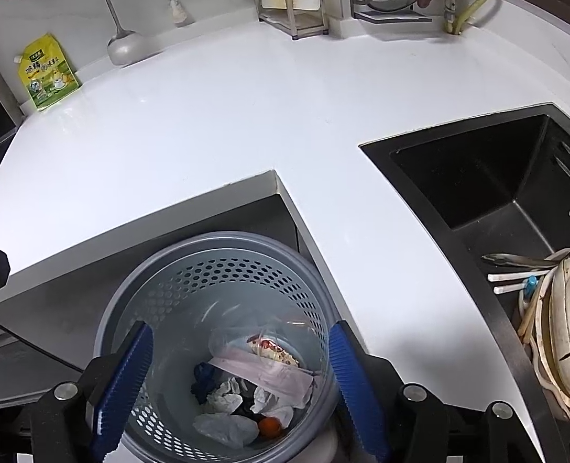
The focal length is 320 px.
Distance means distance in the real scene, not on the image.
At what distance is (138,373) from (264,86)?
43.8 cm

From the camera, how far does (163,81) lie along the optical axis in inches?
20.42

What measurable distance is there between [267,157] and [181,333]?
28.3 centimetres

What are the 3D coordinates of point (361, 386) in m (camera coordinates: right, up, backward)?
(0.024, -0.045, -0.086)

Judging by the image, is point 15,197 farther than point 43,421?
Yes

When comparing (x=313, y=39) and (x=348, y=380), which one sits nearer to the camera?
(x=348, y=380)

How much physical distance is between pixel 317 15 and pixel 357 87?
0.287 metres

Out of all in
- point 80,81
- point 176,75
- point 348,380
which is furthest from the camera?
point 80,81

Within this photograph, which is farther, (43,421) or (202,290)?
(202,290)

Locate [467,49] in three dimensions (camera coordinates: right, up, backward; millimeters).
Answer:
(395, 382, -517)

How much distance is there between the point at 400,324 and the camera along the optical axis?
0.213m

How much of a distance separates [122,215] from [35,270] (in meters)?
0.134

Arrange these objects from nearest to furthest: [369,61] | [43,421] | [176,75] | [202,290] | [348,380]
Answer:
[43,421] → [348,380] → [202,290] → [369,61] → [176,75]

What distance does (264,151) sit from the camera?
0.344 meters

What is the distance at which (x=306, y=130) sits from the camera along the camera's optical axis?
360mm

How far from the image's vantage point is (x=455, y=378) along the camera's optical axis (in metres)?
0.183

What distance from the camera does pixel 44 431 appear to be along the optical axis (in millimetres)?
48

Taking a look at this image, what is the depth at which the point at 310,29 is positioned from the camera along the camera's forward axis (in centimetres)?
55.8

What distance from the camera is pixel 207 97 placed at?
44.2 cm

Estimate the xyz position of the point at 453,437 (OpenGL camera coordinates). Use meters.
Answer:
(0.049, -0.054, -0.066)

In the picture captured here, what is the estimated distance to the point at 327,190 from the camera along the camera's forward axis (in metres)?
0.298

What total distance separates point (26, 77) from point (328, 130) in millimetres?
738

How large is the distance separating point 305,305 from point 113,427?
311mm
